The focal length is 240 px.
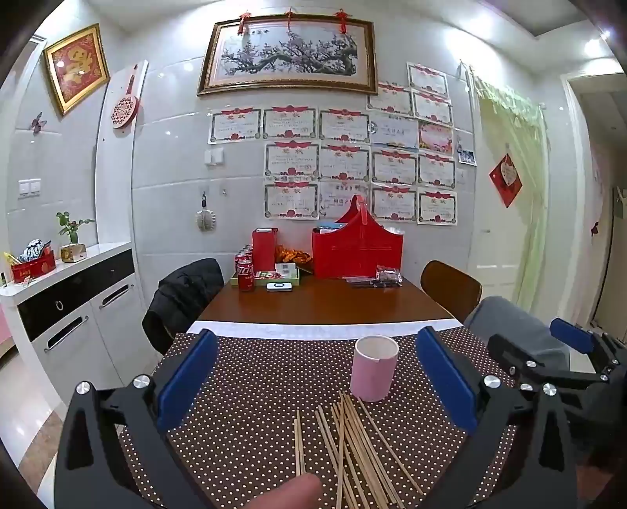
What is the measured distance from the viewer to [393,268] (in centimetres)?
109.2

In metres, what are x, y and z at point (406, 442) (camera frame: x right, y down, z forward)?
(0.149, 0.295, 0.292)

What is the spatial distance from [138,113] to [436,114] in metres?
1.78

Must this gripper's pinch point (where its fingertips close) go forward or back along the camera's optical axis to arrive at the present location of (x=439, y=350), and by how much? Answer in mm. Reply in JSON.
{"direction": "back", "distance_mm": 40}

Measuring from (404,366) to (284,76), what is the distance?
4.479 feet

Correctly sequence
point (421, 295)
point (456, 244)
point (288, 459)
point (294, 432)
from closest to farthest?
point (288, 459) < point (294, 432) < point (421, 295) < point (456, 244)

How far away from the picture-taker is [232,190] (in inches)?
44.99

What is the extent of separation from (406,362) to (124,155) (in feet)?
5.55

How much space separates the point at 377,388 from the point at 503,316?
1.747 ft

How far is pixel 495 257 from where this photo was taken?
4.825ft

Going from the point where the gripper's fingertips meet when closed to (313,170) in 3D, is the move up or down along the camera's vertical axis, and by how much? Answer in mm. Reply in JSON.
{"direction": "up", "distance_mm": 496}

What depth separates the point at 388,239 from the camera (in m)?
1.05

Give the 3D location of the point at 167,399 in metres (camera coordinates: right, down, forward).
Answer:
(-0.052, 0.048, 0.063)

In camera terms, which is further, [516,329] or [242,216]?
[242,216]

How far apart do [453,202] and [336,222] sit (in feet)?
2.38

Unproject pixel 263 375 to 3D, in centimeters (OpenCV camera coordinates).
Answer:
(-11.0, 24.0, 46.5)

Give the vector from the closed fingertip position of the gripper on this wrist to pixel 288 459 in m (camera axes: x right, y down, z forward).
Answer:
(-0.041, 0.265, 0.143)

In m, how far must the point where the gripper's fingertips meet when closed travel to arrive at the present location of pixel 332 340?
0.50

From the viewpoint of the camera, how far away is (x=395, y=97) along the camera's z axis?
3.479ft

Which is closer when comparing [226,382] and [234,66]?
[226,382]

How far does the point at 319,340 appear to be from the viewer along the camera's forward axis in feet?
1.98

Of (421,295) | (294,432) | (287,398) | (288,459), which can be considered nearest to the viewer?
(288,459)

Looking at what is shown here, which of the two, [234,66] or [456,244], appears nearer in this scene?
[234,66]

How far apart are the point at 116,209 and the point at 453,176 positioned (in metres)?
2.04

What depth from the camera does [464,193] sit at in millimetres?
1227

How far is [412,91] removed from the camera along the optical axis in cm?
105.0

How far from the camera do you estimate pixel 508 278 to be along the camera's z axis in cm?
155.2
